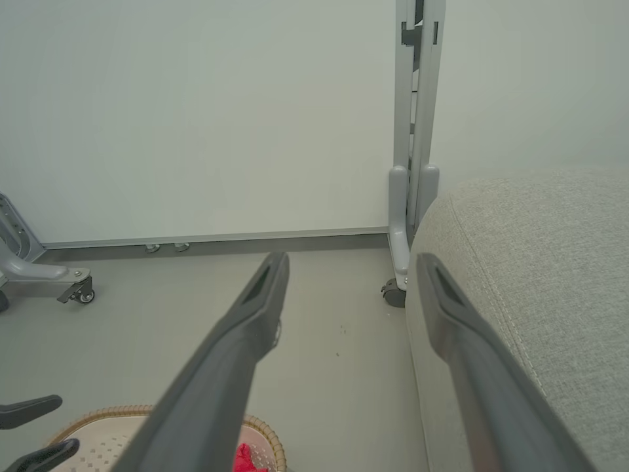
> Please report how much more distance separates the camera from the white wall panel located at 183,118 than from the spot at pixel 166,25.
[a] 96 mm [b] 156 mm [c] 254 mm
[a] 96 mm
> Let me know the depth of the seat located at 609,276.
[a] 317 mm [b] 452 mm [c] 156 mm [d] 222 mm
[d] 222 mm
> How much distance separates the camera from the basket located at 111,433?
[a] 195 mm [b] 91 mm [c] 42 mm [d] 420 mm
[d] 420 mm
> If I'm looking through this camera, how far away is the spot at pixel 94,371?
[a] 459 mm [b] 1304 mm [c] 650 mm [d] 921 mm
[c] 650 mm
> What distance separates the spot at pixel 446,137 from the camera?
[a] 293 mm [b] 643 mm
[b] 643 mm
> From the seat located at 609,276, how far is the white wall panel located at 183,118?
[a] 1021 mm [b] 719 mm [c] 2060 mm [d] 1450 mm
[b] 719 mm
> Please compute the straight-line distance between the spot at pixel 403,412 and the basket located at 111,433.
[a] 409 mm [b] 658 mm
[a] 409 mm
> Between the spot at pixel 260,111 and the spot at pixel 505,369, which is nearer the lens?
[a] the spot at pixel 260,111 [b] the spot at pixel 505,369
[b] the spot at pixel 505,369
